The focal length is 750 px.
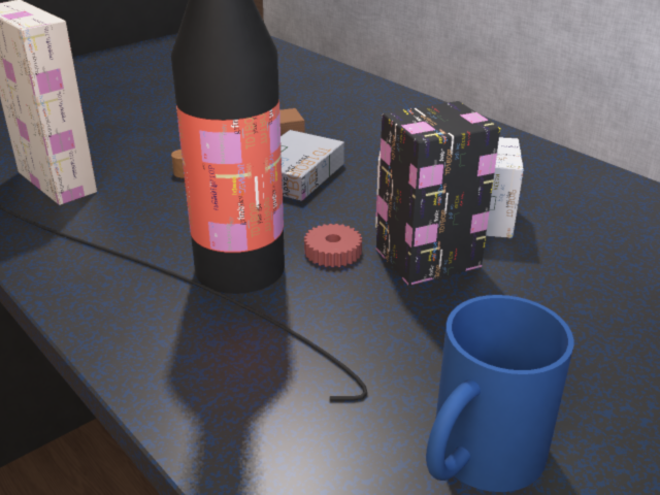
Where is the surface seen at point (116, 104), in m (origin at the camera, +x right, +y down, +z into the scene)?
(-0.270, -0.180, 0.945)

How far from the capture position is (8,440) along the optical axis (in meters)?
1.31

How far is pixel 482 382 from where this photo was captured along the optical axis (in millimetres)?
402

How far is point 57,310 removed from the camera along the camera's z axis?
586 mm

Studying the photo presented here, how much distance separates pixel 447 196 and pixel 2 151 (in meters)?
0.52

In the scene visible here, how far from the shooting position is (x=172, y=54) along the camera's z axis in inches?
20.73

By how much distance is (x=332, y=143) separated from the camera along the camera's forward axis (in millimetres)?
785

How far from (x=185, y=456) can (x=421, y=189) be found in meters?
0.26

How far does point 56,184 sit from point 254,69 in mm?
296

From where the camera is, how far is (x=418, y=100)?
0.96 meters

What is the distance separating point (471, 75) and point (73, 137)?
1.791 feet

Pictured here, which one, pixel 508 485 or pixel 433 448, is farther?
pixel 508 485

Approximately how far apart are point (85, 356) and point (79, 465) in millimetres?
885

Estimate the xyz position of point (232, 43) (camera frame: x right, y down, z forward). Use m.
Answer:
(-0.066, -0.137, 0.505)

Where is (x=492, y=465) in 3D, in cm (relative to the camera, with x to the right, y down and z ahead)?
(9.3, 12.5, 43.0)

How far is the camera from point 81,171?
728 mm

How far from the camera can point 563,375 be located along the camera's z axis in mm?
409

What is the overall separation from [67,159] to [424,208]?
35.3 cm

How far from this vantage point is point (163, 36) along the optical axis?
1.19 meters
